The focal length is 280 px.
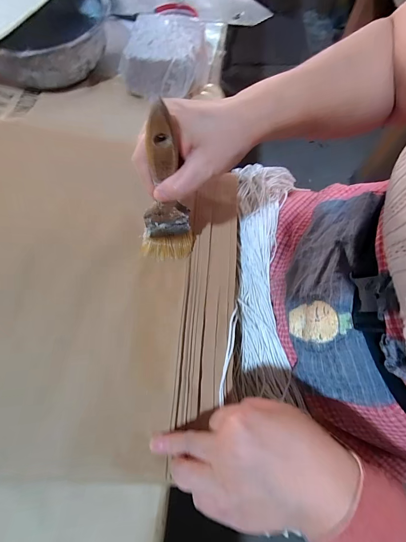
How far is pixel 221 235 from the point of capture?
1.163 feet

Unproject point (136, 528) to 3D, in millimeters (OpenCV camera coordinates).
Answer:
(-58, 223, 240)

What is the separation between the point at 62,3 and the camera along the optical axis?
18.49 inches

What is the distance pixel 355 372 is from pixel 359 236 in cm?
13.2

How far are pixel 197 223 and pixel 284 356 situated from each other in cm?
20.2

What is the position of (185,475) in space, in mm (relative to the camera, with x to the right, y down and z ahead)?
(-13, 146, 198)

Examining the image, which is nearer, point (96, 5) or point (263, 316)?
point (263, 316)

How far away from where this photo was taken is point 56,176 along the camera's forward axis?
1.316ft

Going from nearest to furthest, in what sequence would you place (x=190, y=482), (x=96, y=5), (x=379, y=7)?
(x=190, y=482) < (x=96, y=5) < (x=379, y=7)

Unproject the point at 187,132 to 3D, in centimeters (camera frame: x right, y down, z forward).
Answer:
(-1.2, -10.4, 20.8)

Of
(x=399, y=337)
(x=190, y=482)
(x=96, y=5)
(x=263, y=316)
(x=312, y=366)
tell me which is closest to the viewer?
(x=190, y=482)

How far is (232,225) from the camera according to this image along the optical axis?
14.43 inches

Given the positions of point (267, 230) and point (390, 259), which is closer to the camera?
point (390, 259)

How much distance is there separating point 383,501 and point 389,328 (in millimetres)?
118

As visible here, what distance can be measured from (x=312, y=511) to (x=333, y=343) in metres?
0.141

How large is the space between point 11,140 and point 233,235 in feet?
1.043

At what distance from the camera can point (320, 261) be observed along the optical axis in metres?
0.290

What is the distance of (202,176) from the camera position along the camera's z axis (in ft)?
0.733

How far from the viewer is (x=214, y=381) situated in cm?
28.9

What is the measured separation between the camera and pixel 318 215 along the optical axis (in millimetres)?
336

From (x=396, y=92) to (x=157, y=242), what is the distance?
0.286 meters

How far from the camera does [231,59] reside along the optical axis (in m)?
1.626
